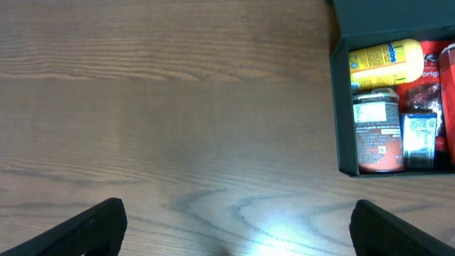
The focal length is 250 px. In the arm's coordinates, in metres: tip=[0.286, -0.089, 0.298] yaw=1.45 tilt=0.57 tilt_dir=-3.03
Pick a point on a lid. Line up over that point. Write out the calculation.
Lid: pixel (374, 11)
Spot straight below the gripper: (261, 164)
Error right in the image ≈ 0.152 m
Error up in the image ≈ 0.207 m
Image right, in the arm's axes = (cos(yaw), sin(yaw)) = (cos(1.45), sin(1.45)) = (0.121, 0.993)
Image up, in the arm's axes = (-sin(yaw), cos(yaw)) = (-0.993, 0.121)
Move = error right × image right + error up × image up = 0.152 × (0.121, 0.993) + 0.207 × (-0.993, 0.121) = (-0.187, 0.176) m
New position = tip + move = (0.286, -0.089) + (-0.187, 0.176) = (0.099, 0.087) m
Length of the move = √((-0.187)² + 0.176²) = 0.257 m
Lined up before moving (within 0.02 m)? 0.257 ≥ 0.02, so no
